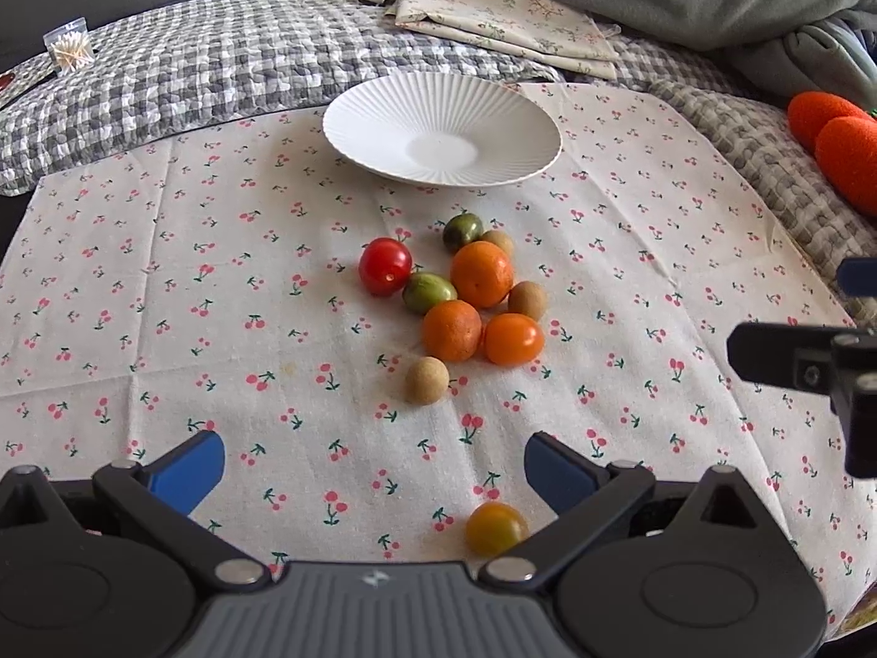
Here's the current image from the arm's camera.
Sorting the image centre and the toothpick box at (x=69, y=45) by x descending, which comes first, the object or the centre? The centre
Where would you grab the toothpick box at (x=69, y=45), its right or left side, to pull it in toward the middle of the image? Right
